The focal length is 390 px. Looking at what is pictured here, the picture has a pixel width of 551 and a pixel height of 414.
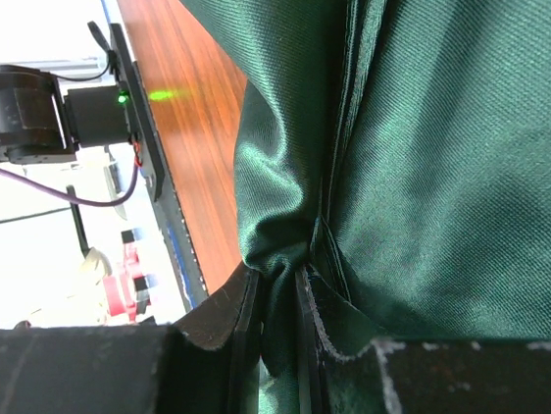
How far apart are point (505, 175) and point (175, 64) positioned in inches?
9.58

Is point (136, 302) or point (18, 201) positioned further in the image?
point (18, 201)

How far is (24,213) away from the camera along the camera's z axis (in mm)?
2287

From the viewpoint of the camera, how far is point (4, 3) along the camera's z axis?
58.3 cm

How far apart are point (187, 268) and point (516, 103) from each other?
35.2 cm

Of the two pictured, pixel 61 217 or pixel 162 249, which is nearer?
pixel 162 249

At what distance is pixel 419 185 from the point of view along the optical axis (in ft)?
0.311

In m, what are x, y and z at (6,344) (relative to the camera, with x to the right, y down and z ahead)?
(-0.023, 0.012, 0.034)

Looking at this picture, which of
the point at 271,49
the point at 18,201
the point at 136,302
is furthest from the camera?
the point at 18,201

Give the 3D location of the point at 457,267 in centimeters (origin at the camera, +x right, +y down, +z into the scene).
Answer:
(4.2, 1.4, 8.8)

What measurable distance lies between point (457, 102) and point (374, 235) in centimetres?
4.5

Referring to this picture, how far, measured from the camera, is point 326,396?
0.177 ft

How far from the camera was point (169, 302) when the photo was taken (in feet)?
1.815

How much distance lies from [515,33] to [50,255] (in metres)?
2.637

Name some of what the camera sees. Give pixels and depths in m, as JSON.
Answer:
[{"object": "napkin", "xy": [432, 120], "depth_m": 0.087}]

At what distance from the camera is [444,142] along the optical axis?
0.280 ft

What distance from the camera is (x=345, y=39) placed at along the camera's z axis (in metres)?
0.103

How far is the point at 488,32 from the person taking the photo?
0.233ft
